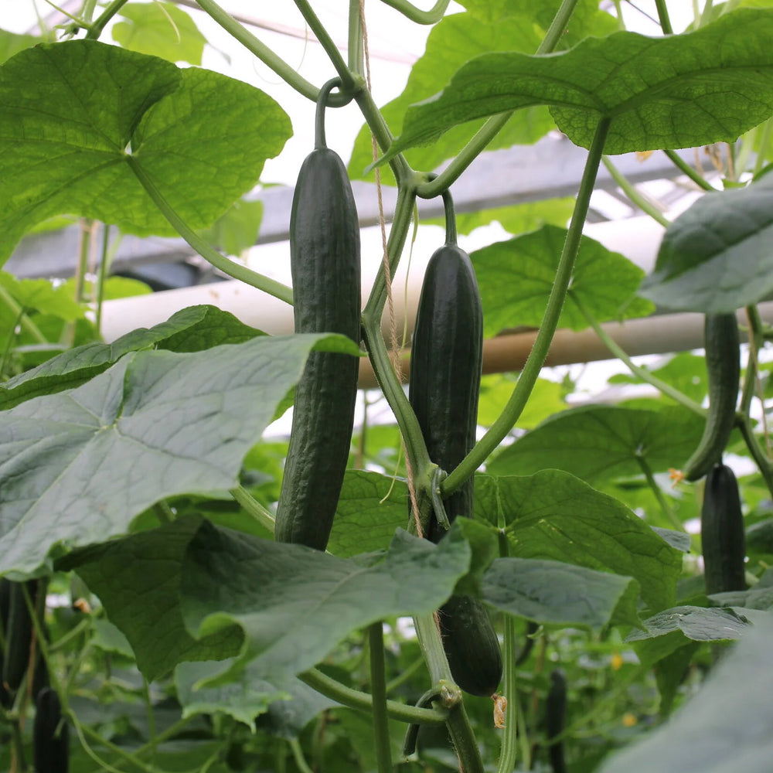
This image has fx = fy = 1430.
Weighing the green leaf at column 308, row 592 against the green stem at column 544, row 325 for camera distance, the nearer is the green leaf.
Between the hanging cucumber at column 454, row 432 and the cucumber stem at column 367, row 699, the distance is 20.3 cm.
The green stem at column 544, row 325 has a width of 1.0 cm.
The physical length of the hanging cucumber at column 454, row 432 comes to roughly 36.6 cm.
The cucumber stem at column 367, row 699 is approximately 1.0 cm in width.
